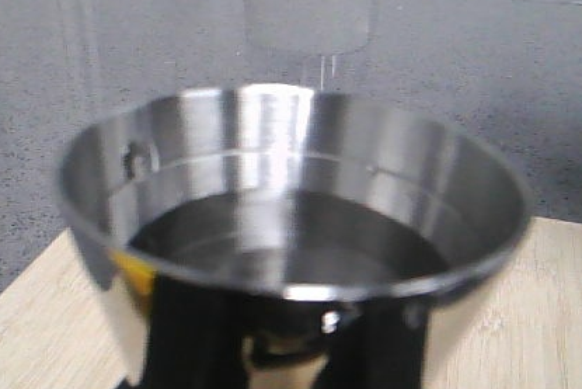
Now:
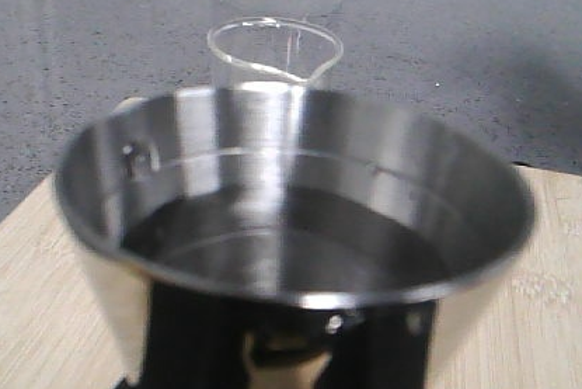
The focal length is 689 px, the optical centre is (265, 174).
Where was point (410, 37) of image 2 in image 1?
[408, 83]
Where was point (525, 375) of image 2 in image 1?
out of view
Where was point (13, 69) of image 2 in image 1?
[50, 126]
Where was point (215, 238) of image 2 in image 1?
moved
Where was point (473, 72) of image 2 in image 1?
[463, 116]
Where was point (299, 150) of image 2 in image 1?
moved
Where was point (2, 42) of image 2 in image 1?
[42, 101]
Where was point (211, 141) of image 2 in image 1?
moved
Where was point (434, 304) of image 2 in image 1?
on the gripper
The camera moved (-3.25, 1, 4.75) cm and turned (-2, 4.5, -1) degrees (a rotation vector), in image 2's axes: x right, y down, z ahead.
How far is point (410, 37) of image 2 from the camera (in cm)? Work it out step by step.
In image 1: (408, 83)
Lens distortion: small
With the camera's turn undone = (408, 83) rotated by (2, -4.5, 1) degrees = (355, 62)
Disparity in x = 355 - 410 = -55 px
Pixels from centre = 355 - 265 = 90 px
Depth = (focal length × move right - pixels from centre × move ahead) / disparity = (689 × (-3.25) - 90 × 4.75) / (-55) = (-2239.25 - 427.5) / (-55) = -2666.75 / (-55) = 48.5 cm
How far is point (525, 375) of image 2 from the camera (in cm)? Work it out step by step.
In image 1: out of view, so can't triangulate
Depth ≈ 20.5 cm
